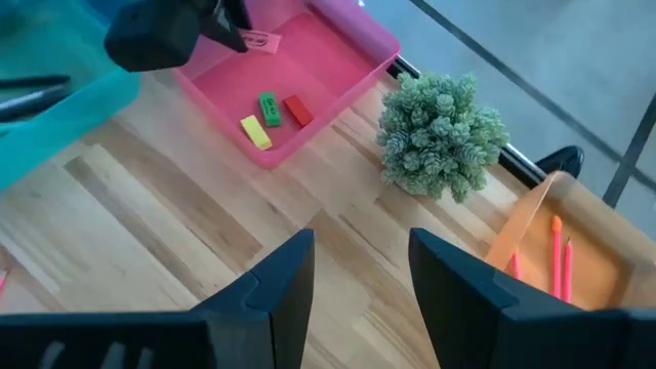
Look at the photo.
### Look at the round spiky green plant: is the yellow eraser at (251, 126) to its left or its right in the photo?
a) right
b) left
b

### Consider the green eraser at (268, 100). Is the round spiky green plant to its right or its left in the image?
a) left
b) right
b

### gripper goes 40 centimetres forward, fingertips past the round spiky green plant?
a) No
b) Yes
b

